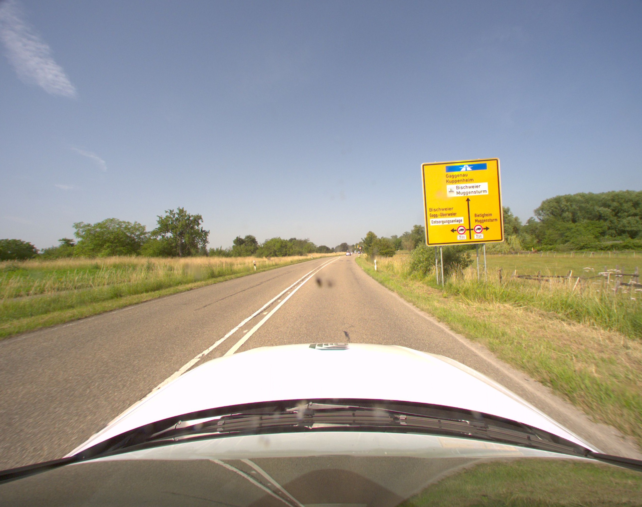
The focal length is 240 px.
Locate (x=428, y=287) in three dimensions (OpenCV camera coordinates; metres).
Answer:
(4.54, 1.54, 10.54)

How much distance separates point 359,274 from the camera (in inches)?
715

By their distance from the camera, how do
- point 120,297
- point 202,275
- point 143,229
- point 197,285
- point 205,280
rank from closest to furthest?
point 120,297, point 197,285, point 205,280, point 202,275, point 143,229

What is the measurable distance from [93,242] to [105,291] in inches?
1718

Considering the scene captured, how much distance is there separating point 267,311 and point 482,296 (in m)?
6.73

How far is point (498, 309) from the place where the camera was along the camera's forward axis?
646 cm

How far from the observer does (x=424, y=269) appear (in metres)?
12.8

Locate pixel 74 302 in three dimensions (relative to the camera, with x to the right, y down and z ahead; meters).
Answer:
(-8.14, 1.61, 7.78)

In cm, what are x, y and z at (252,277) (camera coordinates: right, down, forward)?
(-478, 165, 1572)

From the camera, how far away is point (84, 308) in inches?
284

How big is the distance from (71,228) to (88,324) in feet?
154

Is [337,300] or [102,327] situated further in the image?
[337,300]

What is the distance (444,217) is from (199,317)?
9.42 m

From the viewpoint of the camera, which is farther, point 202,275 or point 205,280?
point 202,275

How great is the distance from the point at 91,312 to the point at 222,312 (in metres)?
3.47

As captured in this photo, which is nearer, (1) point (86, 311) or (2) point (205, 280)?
(1) point (86, 311)

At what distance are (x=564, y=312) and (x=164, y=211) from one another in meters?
48.5

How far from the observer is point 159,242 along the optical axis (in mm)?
39334

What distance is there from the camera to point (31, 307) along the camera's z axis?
663cm

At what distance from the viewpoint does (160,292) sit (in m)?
9.45

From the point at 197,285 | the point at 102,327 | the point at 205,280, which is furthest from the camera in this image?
the point at 205,280

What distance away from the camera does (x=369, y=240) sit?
7310 centimetres

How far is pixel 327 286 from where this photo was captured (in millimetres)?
11317
